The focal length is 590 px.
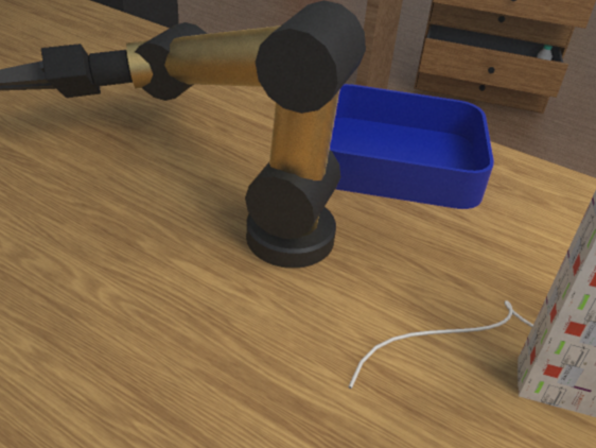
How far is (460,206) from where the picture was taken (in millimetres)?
917

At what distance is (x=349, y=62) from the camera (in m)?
0.633

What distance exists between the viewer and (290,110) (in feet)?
2.195

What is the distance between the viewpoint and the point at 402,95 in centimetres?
106.6

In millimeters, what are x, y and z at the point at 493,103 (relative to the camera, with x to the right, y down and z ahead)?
(867, -533, 2535)

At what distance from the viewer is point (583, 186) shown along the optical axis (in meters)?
0.996

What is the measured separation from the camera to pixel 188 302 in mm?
736

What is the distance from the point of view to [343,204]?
909 mm

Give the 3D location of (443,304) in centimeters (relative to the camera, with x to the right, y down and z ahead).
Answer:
(19.0, 10.4, 76.1)

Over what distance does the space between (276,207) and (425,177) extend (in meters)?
0.276

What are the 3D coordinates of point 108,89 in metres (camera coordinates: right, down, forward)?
(-0.365, -0.259, 1.137)

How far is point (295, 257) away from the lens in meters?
0.775

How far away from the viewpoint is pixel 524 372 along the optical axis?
0.656 metres

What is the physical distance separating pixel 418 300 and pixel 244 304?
0.224 meters
